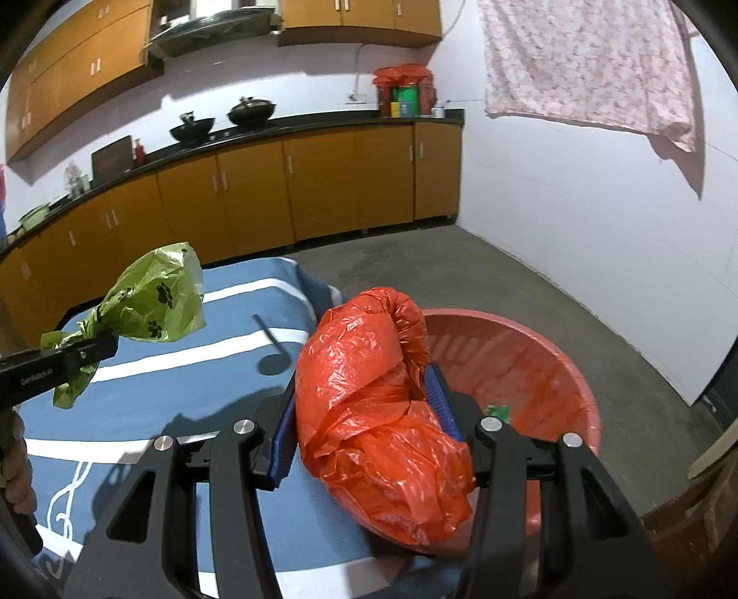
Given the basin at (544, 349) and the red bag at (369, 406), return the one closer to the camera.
red bag
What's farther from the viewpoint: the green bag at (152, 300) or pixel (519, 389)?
pixel (519, 389)
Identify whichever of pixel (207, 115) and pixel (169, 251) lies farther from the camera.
pixel (207, 115)
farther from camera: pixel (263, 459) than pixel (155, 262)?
no
